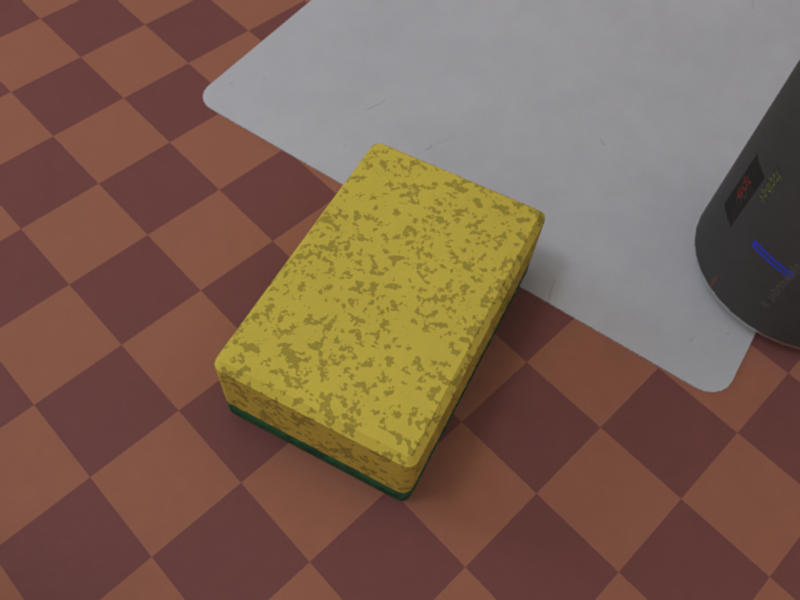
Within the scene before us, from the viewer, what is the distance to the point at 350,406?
188 millimetres

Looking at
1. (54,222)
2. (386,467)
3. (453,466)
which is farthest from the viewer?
(54,222)

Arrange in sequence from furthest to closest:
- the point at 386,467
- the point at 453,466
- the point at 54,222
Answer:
the point at 54,222, the point at 453,466, the point at 386,467

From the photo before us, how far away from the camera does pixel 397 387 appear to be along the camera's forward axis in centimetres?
19.1

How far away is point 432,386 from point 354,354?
22 millimetres

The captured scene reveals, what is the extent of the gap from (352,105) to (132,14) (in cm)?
9.9

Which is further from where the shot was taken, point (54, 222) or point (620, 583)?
point (54, 222)

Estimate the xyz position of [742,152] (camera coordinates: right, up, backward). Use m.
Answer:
(0.102, 0.044, -0.228)

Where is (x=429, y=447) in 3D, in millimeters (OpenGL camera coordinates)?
(8, -38, -195)

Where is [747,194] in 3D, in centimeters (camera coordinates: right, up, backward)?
(9.9, 3.0, -21.7)

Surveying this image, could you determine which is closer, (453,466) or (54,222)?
(453,466)

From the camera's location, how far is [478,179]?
0.879ft

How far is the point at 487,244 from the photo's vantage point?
21.6 cm

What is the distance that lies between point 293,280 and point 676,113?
171 millimetres

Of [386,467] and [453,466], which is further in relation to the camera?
[453,466]

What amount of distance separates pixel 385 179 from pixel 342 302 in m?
0.044

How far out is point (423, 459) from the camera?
19.4 centimetres

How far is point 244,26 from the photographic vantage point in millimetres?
303

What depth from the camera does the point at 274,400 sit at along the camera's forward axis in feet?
0.625

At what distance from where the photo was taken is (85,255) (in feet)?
0.797

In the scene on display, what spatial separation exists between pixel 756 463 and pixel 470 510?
84mm

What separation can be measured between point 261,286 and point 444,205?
0.064 m

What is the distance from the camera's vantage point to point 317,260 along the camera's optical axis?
210mm
